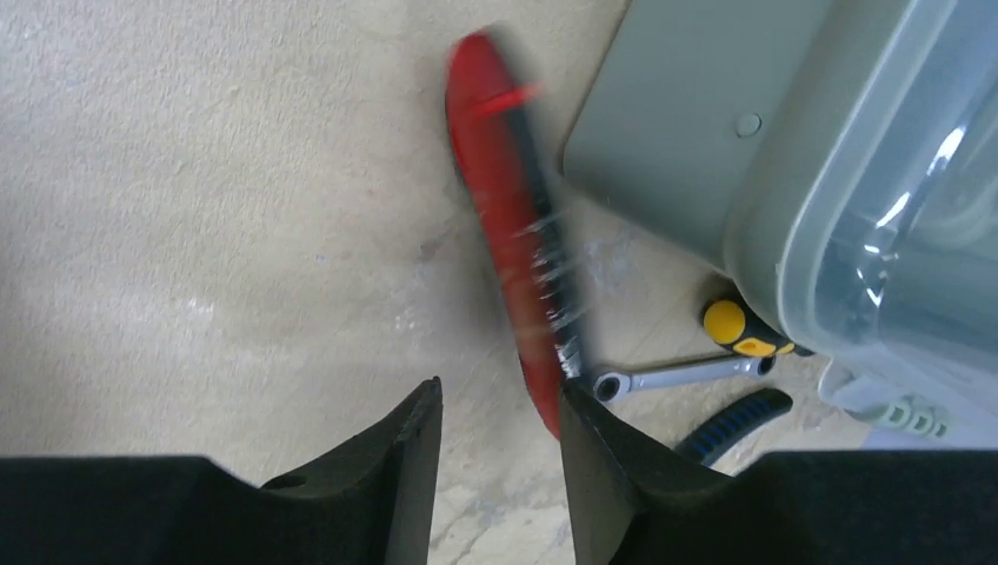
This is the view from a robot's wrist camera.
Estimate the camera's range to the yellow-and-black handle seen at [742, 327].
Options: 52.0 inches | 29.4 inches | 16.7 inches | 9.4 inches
9.4 inches

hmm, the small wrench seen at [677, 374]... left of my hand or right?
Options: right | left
right

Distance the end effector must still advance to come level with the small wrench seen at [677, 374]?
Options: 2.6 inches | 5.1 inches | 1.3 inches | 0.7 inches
2.6 inches

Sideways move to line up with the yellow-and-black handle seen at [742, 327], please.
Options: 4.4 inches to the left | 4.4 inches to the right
4.4 inches to the right

